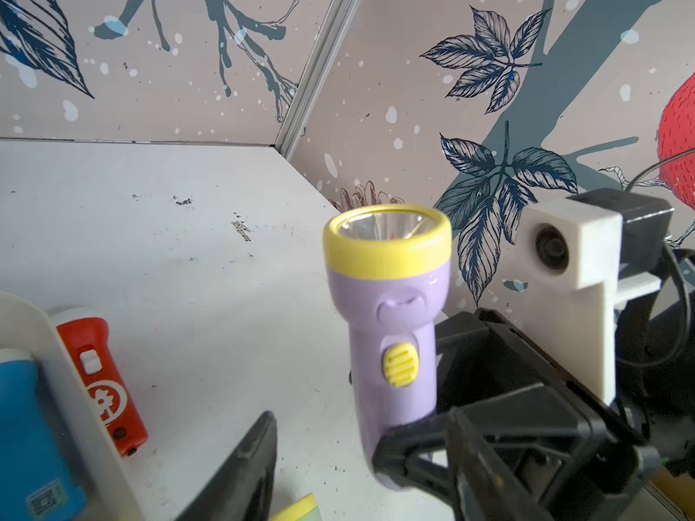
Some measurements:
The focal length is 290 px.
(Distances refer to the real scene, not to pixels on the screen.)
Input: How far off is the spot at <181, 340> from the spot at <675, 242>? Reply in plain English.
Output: The direct distance between the spot at <675, 242> and the spot at <181, 340> works out to 775mm.
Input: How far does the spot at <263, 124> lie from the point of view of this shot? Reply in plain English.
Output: Seen from the camera, the spot at <263, 124> lies at a depth of 740mm.
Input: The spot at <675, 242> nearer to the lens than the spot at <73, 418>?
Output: No.
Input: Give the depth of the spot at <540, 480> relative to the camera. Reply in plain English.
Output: The spot at <540, 480> is at a depth of 116mm.
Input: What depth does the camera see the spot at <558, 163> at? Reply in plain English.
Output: The range from the camera to the spot at <558, 163> is 535mm.
